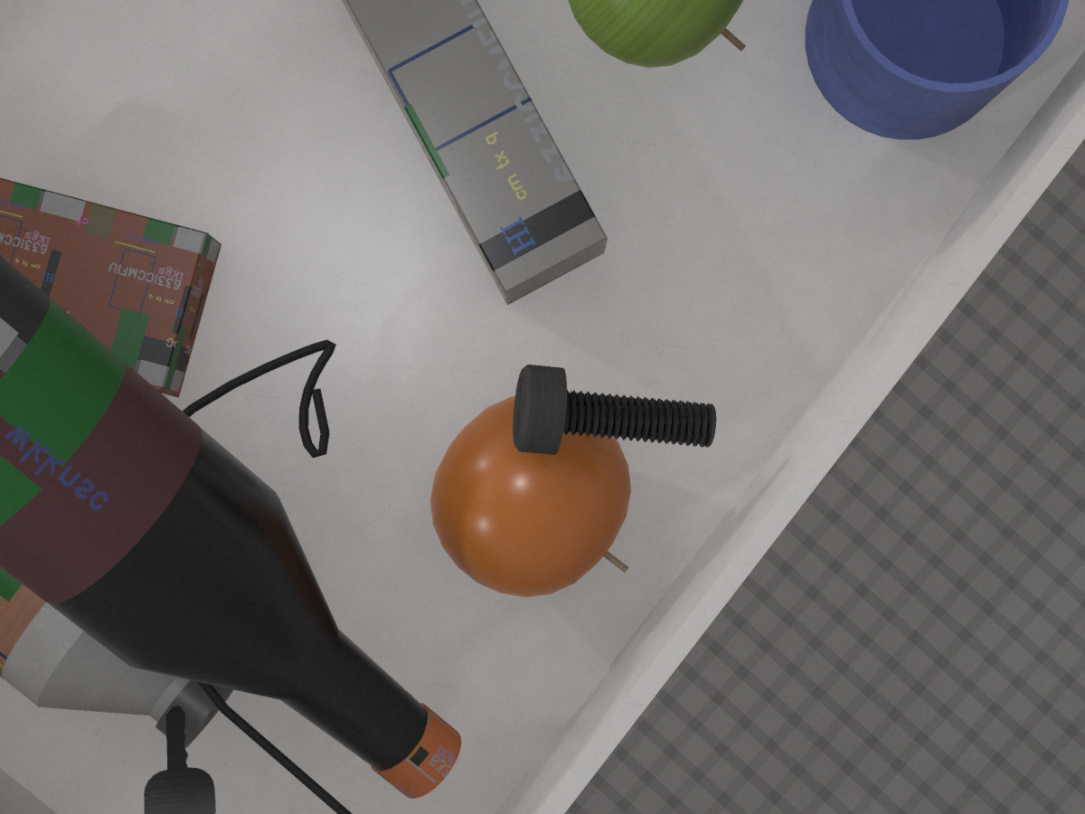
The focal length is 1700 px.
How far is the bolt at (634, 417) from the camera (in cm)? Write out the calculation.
Actual size ≈ 7.1 cm
Opposite edges: (513, 407), (715, 425)
Apparent size = √((715 − 513)² + (425 − 407)²) = 203 px
Distance from the camera = focal length × actual size ÷ apparent size = 1700 × 7.1 ÷ 203 = 59.5 cm
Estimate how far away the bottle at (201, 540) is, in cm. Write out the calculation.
Actual size ≈ 7.4 cm
Opposite edges: (108, 649), (256, 477)
Apparent size = √((256 − 108)² + (649 − 477)²) = 227 px
Distance from the camera = focal length × actual size ÷ apparent size = 1700 × 7.4 ÷ 227 = 55.4 cm
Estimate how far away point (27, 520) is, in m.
0.523
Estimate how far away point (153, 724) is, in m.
0.664
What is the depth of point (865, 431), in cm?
67.4
